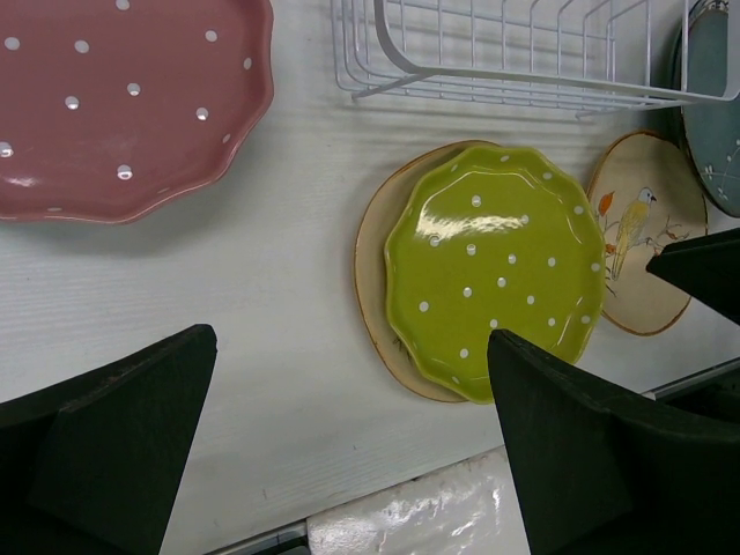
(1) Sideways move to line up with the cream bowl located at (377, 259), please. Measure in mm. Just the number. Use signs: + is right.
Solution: 13
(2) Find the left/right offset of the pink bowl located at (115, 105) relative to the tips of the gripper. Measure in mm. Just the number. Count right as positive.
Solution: -124
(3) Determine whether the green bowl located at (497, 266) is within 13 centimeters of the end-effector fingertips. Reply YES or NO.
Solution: NO
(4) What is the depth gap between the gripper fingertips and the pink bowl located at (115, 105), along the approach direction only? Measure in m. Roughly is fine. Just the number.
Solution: 0.13
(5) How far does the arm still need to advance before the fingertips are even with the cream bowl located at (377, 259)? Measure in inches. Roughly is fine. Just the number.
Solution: 5
